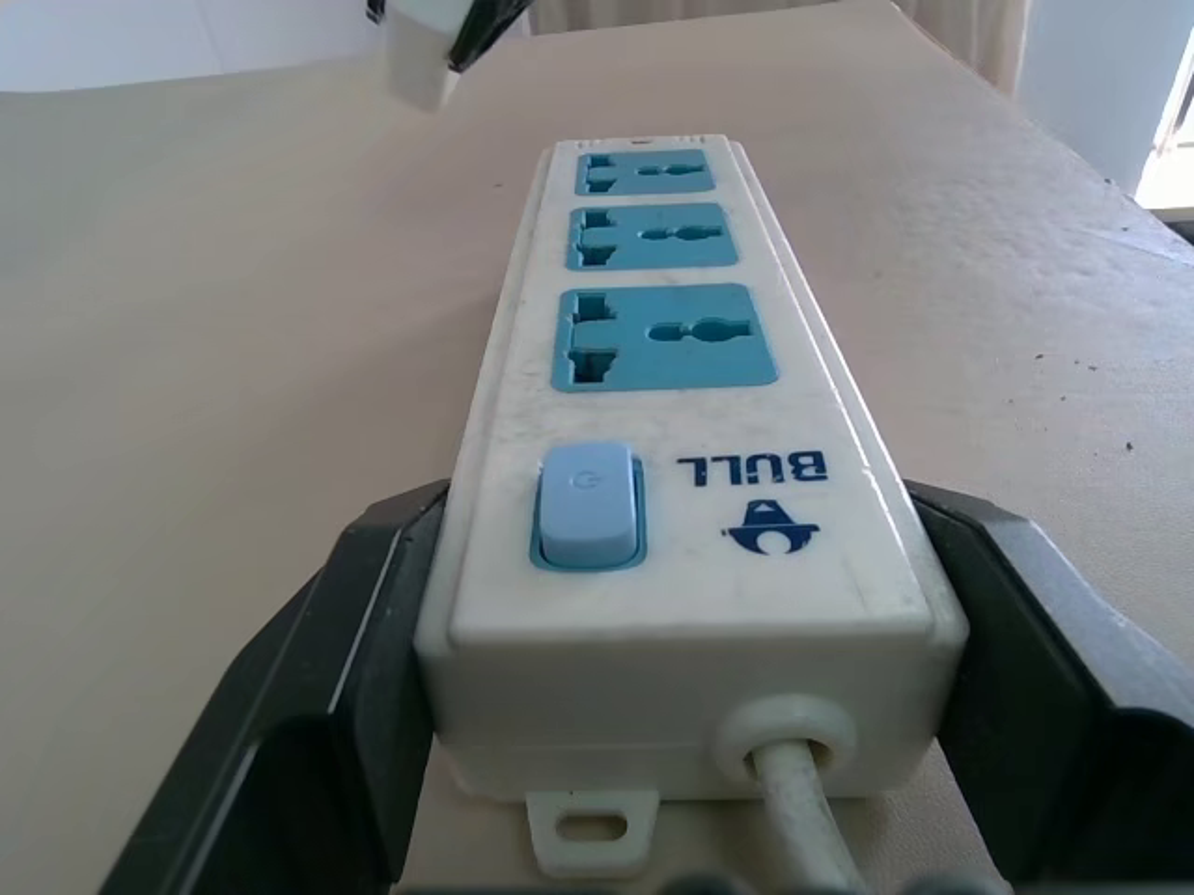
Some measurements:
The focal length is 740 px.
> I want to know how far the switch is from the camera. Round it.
The camera is 8 cm from the switch.
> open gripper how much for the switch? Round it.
I'd estimate 1 cm.
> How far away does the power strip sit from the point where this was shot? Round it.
It's about 8 cm away.
